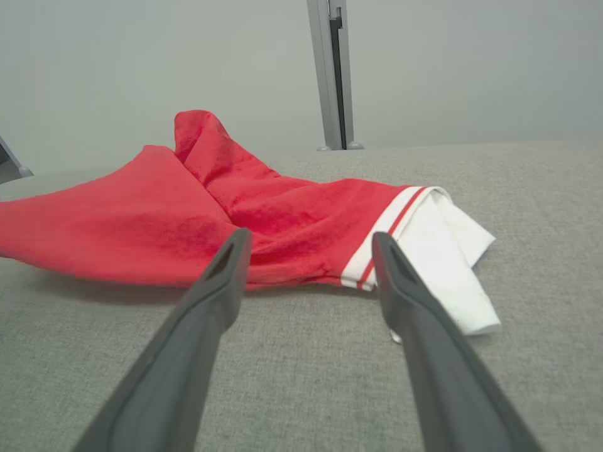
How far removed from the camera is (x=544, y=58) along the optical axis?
1.648ft

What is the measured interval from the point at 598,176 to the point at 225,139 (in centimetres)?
35.7

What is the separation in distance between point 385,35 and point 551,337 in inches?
22.43

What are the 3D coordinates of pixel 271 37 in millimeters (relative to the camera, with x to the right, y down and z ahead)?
(-58, -363, 584)

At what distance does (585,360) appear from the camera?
0.140m

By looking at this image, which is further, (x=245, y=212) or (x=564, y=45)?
(x=564, y=45)

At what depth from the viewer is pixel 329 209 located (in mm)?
220

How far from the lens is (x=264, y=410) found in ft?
0.495

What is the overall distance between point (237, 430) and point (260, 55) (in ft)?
2.090

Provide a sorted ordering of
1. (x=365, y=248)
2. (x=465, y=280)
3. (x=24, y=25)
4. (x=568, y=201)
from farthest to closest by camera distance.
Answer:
(x=24, y=25)
(x=568, y=201)
(x=365, y=248)
(x=465, y=280)

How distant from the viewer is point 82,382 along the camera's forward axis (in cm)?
17.9

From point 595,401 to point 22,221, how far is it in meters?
0.369

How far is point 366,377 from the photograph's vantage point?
0.154m

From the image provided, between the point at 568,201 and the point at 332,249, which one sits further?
the point at 568,201

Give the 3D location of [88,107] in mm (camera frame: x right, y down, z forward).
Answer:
(-532, -296, 767)

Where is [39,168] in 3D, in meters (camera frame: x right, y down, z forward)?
(-0.806, -0.177, 0.946)

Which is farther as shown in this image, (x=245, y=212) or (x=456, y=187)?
(x=456, y=187)

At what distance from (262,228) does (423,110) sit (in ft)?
1.709

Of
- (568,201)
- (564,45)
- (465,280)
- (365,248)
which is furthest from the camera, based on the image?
(564,45)

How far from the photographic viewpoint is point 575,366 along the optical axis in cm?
13.9

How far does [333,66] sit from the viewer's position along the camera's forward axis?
60.0cm

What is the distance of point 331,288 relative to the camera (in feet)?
0.651

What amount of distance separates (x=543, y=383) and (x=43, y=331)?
30.4cm
